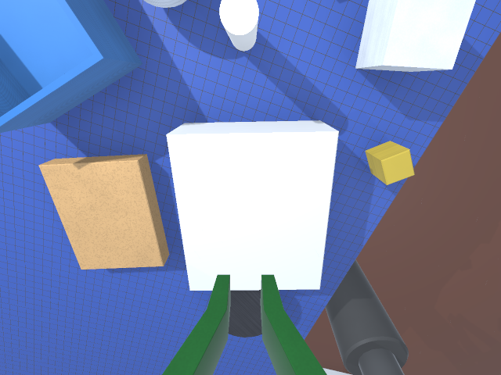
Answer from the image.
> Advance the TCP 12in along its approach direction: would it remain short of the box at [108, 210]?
No.
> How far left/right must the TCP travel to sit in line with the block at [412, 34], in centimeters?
Right 11.2cm.
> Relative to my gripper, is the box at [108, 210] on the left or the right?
Left.
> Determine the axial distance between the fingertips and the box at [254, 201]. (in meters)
0.103m.
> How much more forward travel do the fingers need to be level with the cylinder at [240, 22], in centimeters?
8.0cm.
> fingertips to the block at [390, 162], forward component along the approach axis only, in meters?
0.124m.
